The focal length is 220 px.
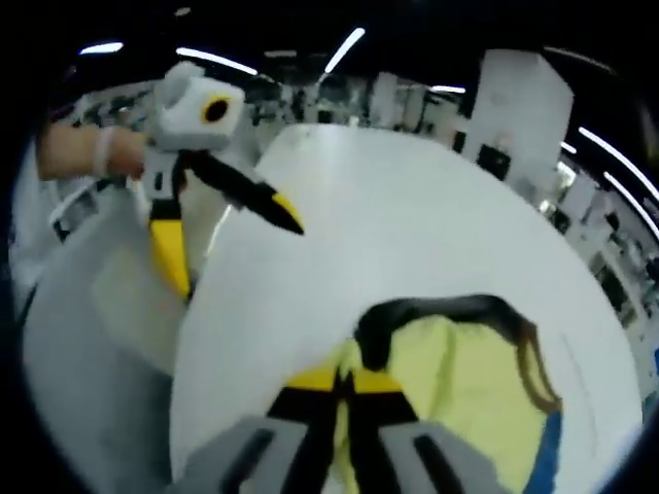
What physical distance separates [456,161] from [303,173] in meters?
1.01

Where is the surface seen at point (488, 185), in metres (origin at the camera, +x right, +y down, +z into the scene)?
(0.684, -0.364, 0.767)

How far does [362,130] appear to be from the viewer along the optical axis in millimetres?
1278

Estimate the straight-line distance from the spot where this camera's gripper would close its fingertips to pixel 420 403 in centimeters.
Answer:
6.9

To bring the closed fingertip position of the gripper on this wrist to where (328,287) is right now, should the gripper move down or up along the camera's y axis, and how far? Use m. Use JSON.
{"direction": "up", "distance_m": 0.028}

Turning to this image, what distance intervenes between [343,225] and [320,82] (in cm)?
551.1

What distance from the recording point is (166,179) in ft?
0.38

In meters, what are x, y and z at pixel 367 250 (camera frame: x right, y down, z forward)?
(0.042, -0.021, 0.318)

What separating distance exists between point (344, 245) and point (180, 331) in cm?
25.3

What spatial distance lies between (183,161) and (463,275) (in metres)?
0.40

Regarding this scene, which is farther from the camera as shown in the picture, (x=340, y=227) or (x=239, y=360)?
(x=340, y=227)

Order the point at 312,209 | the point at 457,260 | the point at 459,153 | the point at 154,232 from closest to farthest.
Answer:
the point at 154,232
the point at 457,260
the point at 312,209
the point at 459,153

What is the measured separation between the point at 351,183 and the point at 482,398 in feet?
1.62

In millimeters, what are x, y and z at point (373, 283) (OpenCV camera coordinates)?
(44, 23, 272)

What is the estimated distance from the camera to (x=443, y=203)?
0.49 m

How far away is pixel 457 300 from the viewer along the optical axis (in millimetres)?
235

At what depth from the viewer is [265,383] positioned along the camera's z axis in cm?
16.8

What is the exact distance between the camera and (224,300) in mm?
228

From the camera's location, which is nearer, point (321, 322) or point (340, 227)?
point (321, 322)

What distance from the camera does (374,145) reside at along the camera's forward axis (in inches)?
35.25

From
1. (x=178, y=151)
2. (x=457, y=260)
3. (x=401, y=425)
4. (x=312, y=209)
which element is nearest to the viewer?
(x=401, y=425)

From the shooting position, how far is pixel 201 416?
0.13m

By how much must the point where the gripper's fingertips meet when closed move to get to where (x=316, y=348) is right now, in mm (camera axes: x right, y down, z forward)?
(-33, 27, 75)

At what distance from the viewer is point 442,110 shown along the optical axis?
146.28 inches

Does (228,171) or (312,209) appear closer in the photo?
(228,171)

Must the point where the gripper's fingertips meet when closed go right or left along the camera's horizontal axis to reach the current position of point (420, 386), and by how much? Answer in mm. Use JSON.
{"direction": "right", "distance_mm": 51}

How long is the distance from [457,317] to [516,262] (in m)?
0.28
